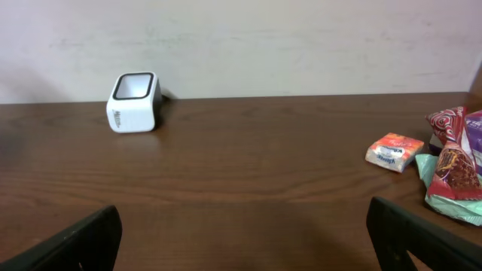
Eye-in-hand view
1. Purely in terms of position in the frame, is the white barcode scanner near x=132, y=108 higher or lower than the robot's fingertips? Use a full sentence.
The white barcode scanner near x=132, y=108 is higher in the frame.
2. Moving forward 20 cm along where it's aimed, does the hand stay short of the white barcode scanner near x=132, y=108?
Yes
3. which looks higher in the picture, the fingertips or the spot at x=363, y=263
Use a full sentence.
In the picture, the fingertips appear higher than the spot at x=363, y=263.
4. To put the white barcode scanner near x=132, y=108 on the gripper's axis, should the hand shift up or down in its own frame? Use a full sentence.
In the gripper's own frame, the vertical direction toward the white barcode scanner near x=132, y=108 is down.
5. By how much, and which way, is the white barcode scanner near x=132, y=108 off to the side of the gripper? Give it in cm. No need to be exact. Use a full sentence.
Measured left/right from the fingertips, the white barcode scanner near x=132, y=108 sits 20 cm left.
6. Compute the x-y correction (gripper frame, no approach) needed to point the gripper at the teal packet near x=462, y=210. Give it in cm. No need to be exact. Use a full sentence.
In the tool frame, pointing the fingers straight at the teal packet near x=462, y=210 calls for a shift of 25 cm right and 12 cm down.
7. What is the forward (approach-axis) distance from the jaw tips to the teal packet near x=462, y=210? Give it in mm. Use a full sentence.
Depth-wise, along the approach, the teal packet near x=462, y=210 lies in front of the fingers by 140 mm.
